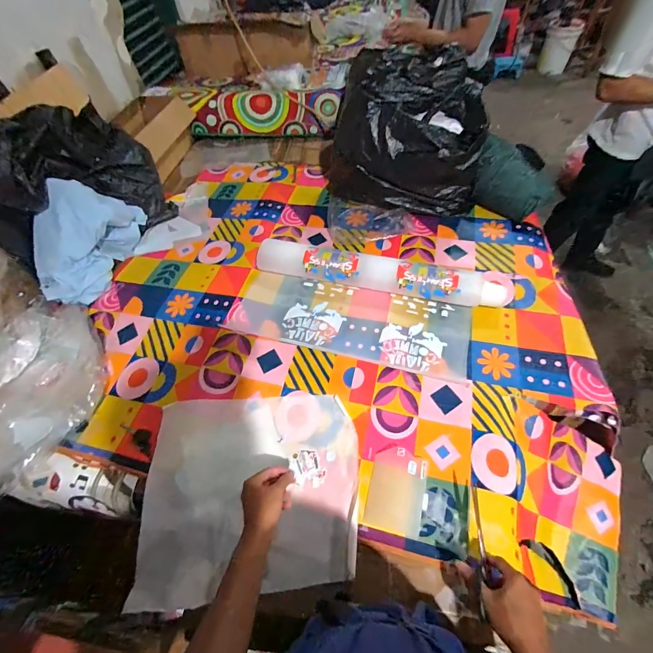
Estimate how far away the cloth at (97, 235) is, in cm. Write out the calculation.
Edges: (74, 180), (74, 304)
Real size ≈ 36.0 cm
Size in pixels = 304 - 180 = 124 px
Focal length ≈ 330 px
Depth = focal length × real size / size in pixels = 330 × 36.0 / 124 = 95.8 cm
